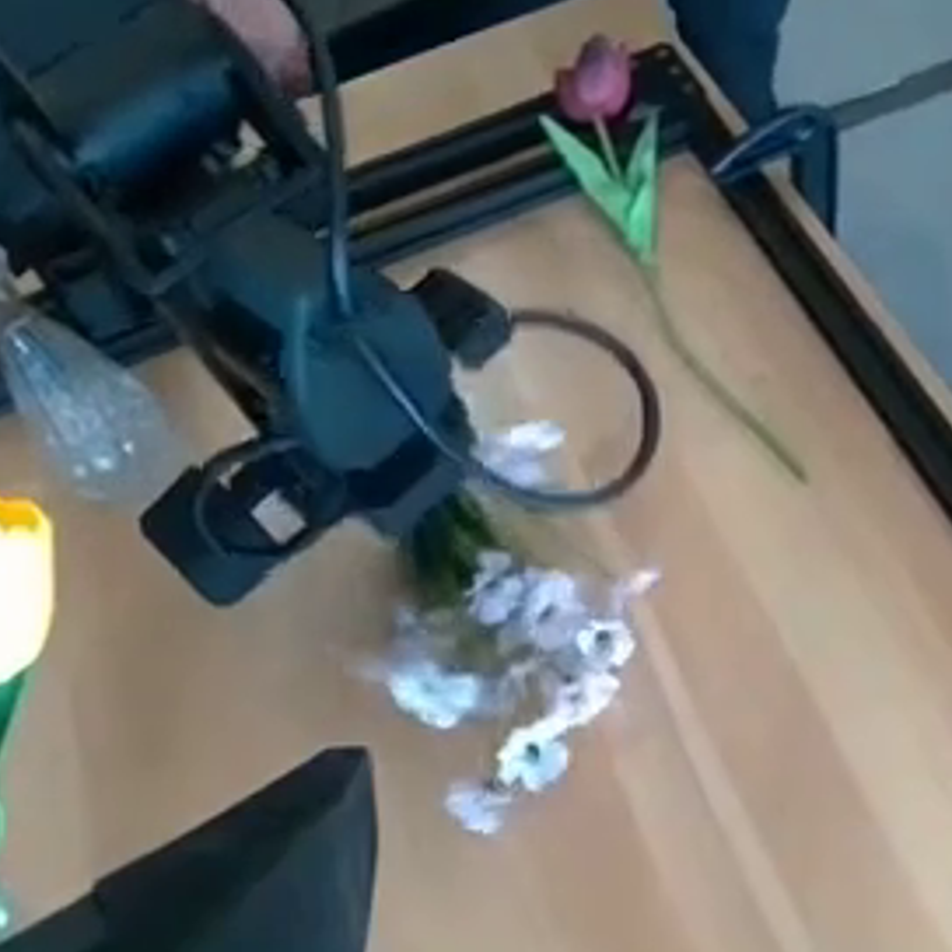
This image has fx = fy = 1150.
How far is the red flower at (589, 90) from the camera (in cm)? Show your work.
Real size ≈ 5.3 cm
Endpoints: (566, 114), (627, 52)
Apparent size = √((627 - 566)² + (114 - 52)²) = 87 px
Depth = focal length × real size / apparent size = 1150 × 5.3 / 87 = 70.1 cm
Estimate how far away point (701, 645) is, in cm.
52.6
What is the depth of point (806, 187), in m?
0.675
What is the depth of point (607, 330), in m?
0.638
